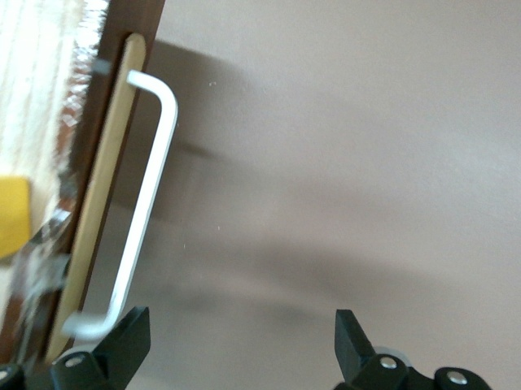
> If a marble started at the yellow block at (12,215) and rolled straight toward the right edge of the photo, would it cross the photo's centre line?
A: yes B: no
A
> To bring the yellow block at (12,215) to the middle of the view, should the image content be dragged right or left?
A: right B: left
A
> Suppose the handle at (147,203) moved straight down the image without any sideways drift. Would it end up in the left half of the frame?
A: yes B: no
A
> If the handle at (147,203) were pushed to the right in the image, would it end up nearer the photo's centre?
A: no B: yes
B
